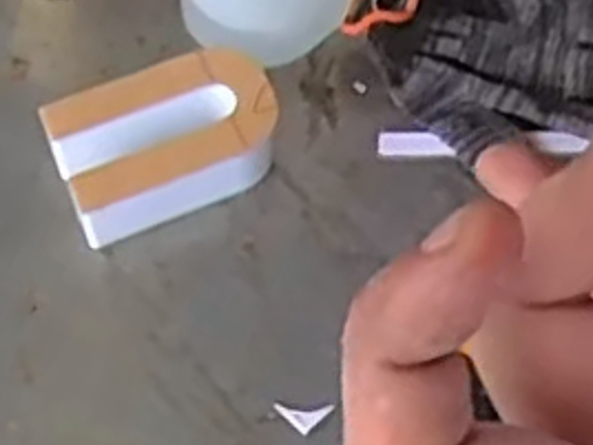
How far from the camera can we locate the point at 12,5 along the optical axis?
2.264ft

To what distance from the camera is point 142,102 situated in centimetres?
62.3

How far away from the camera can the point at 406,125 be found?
657 mm

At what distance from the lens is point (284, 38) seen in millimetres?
652

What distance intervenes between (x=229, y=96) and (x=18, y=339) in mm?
160

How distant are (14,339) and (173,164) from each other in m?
0.117

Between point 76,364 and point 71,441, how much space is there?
0.039 meters

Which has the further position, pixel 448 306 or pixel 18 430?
pixel 18 430

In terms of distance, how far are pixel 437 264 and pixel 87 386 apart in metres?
0.444

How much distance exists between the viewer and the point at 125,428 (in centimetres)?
58.0

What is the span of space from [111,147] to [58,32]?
10.7 cm

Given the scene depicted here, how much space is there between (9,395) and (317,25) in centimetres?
25.0

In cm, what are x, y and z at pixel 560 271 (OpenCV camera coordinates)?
(4.0, 0.7, 19.1)

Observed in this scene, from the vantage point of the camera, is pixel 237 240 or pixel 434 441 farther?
pixel 237 240

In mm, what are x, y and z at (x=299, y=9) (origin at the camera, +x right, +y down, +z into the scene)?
(2, -111, 651)

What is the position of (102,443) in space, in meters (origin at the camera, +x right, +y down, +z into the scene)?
(-0.091, 0.104, 0.576)

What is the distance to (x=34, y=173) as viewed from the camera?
2.115 ft

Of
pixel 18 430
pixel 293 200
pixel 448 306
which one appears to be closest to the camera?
pixel 448 306

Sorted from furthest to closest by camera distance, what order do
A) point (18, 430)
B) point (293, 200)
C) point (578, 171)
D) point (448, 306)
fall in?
point (293, 200), point (18, 430), point (578, 171), point (448, 306)

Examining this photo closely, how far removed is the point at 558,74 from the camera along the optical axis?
66.2 centimetres

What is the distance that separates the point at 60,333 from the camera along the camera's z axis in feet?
1.976

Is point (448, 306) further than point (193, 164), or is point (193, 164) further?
point (193, 164)

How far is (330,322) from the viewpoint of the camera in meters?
0.610
